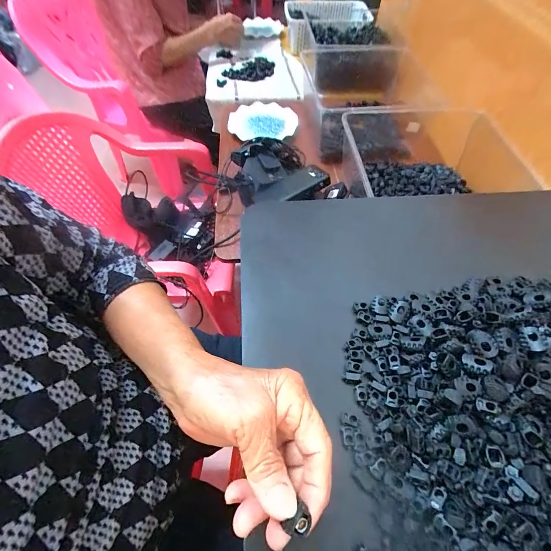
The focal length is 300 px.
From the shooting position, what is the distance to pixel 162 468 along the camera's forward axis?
281mm

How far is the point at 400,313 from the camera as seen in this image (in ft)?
0.956

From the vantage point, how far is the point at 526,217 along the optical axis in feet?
1.269

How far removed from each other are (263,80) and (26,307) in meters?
1.172

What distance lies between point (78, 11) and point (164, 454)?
5.232 ft

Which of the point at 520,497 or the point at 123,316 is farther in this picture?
the point at 123,316

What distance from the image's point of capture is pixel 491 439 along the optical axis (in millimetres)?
220

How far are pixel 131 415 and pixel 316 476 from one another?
181 millimetres

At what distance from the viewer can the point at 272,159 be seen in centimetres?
66.0

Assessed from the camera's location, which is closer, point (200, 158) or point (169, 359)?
point (169, 359)

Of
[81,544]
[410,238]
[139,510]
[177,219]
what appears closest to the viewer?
[81,544]

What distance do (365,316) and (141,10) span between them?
1.220 meters

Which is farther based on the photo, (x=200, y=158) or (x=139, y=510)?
(x=200, y=158)

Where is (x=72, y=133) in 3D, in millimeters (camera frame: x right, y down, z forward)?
(-505, -353, 754)

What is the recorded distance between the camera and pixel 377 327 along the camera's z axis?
0.284 metres

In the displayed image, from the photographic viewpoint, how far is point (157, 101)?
111.9cm

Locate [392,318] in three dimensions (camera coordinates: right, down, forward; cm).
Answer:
(11.2, 4.1, 28.9)

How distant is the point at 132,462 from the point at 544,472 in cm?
30.9

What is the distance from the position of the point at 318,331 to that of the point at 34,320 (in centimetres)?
48.4

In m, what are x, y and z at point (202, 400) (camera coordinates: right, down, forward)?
(-0.045, 0.078, 0.189)

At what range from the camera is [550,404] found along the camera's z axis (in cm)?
22.6

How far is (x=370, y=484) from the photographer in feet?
0.727

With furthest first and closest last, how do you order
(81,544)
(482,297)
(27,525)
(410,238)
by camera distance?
(410,238), (482,297), (81,544), (27,525)
